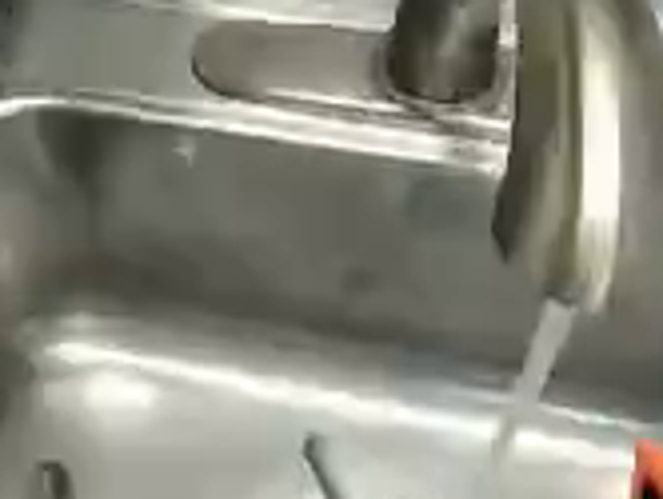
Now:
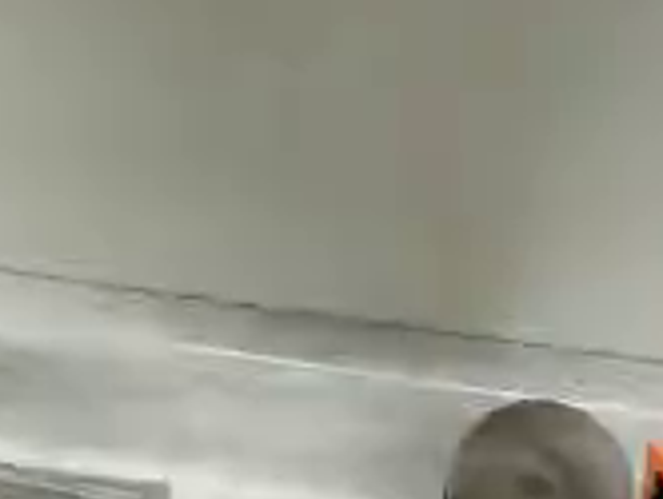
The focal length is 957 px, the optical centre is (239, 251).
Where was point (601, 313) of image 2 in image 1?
out of view
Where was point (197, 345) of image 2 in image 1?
out of view
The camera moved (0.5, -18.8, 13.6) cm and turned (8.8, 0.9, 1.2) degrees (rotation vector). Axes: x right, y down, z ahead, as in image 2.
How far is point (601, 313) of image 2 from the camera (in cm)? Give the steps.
Same point in image 1: out of view, so can't triangulate
Depth by eye ~ 35.5 cm
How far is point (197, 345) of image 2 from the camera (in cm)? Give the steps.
Same point in image 1: out of view, so can't triangulate
Depth by eye ~ 39.0 cm
